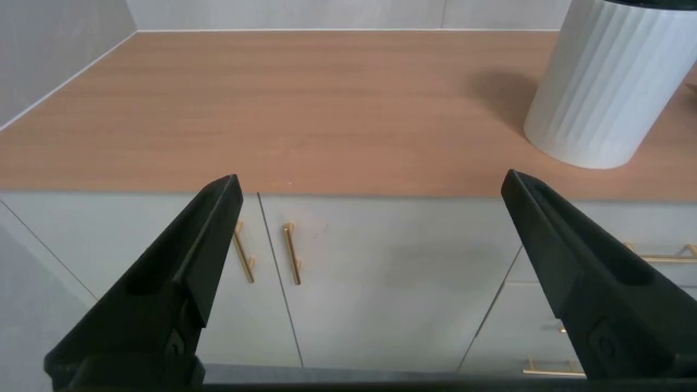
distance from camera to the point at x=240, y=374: 103.9 cm
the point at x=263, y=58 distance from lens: 75.2 cm
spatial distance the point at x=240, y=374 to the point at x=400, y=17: 107.4 cm
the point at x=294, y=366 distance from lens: 101.0 cm
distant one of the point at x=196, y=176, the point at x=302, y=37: the point at x=302, y=37
